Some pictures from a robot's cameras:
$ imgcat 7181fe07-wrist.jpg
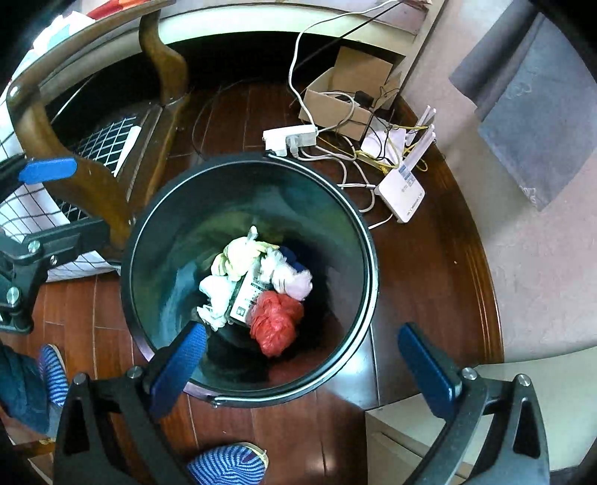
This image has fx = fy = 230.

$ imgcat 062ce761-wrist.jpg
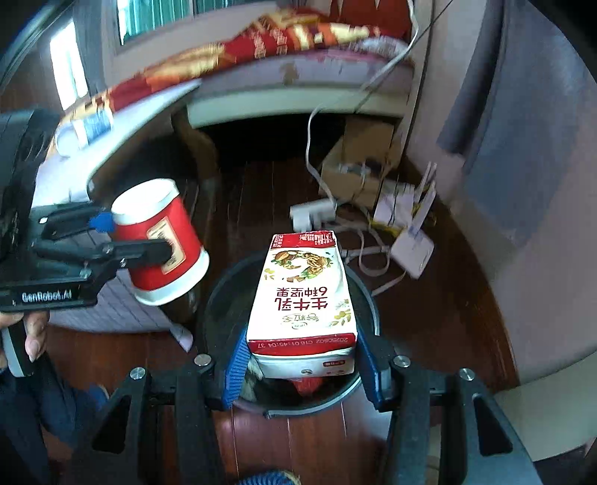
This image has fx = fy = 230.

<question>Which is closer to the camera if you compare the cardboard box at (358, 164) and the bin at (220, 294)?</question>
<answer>The bin.</answer>
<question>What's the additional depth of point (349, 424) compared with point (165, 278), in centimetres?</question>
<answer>Roughly 23.7 cm.</answer>
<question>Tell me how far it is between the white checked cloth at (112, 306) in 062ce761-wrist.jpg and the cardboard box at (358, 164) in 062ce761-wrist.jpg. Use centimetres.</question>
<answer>Roughly 91.5 cm.</answer>
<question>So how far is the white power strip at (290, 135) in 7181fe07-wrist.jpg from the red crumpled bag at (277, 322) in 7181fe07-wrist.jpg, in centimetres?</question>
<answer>Roughly 43.7 cm.</answer>
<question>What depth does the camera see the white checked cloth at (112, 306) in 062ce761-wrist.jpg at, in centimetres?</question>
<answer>Roughly 33.1 cm.</answer>
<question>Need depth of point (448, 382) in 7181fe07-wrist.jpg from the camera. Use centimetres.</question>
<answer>Roughly 6.0 cm.</answer>
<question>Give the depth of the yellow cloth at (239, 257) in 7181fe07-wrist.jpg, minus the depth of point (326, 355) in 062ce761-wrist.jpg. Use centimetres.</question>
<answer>24.1 cm.</answer>
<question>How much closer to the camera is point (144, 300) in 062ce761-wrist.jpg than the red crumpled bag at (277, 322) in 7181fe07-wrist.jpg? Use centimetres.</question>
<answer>14.1 cm.</answer>
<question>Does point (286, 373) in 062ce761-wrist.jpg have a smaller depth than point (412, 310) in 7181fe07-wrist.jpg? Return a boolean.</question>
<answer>True</answer>
